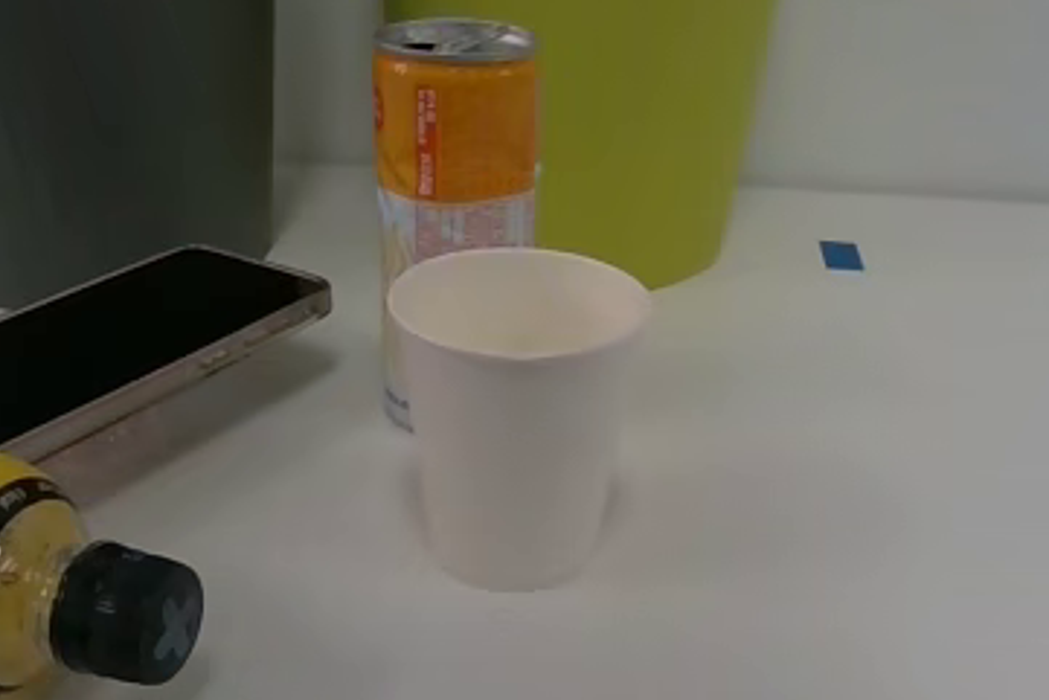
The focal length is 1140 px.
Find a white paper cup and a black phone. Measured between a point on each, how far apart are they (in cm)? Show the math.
White paper cup: pixel (512, 390), depth ≈ 29.0 cm
Black phone: pixel (62, 370), depth ≈ 35.0 cm
Offset in the image plane ≈ 14.0 cm
Depth offset = 35.0 − 29.0 = 6.0 cm
Distance = √(offset in the image plane² + depth offset²) = √(14.0² + 6.0²) = 15.2 cm
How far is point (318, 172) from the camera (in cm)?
65.4
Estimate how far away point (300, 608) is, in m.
0.33
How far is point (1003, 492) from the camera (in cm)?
39.4
